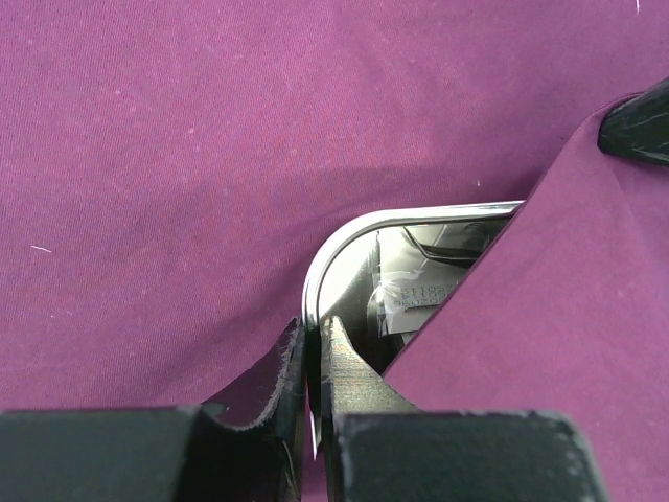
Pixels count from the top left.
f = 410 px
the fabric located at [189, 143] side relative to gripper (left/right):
Left
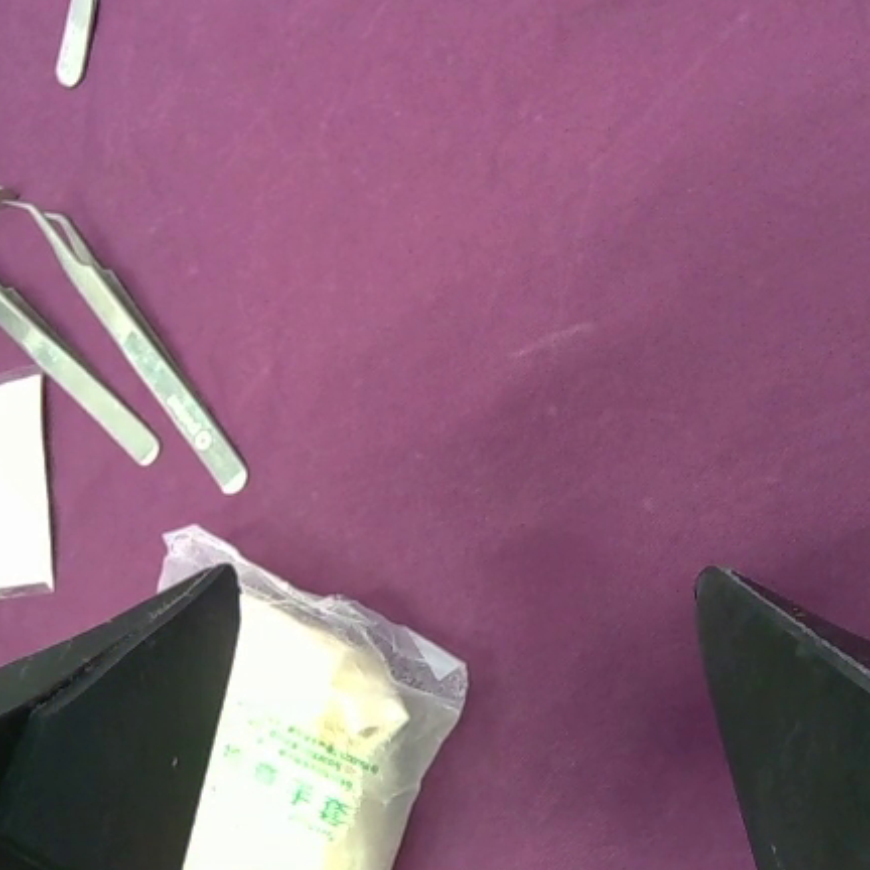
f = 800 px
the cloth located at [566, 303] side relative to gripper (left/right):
Right
